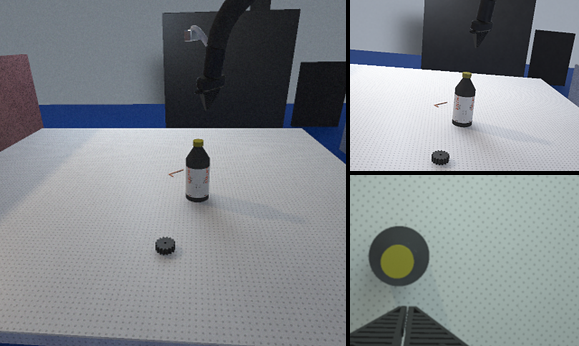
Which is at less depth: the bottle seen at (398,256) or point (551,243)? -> the bottle seen at (398,256)
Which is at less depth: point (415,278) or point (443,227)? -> point (415,278)
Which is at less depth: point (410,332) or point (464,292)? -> point (410,332)
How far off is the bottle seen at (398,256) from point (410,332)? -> approx. 12.0 centimeters
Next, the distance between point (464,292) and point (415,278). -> approx. 15.9 centimeters
